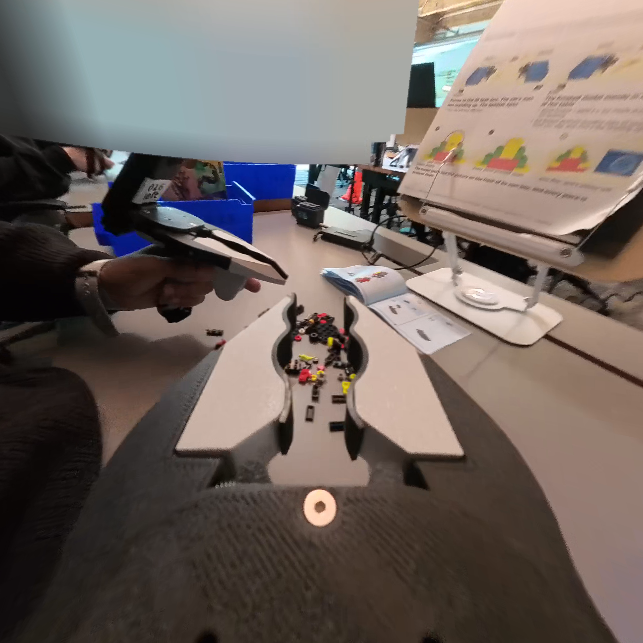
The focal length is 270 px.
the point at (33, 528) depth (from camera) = 16.0 cm
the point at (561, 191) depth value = 31.2 cm
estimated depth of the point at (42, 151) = 78.0 cm
